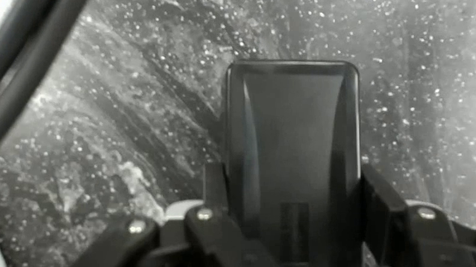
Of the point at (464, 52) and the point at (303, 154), the point at (303, 154) is higher.
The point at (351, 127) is 1.2 inches above the countertop.
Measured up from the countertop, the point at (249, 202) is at 1.2 inches.
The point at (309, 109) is 1.3 inches above the countertop.
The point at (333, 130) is 1.2 inches above the countertop.
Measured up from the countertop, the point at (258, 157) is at 1.2 inches.
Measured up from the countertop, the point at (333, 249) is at 1.0 inches.
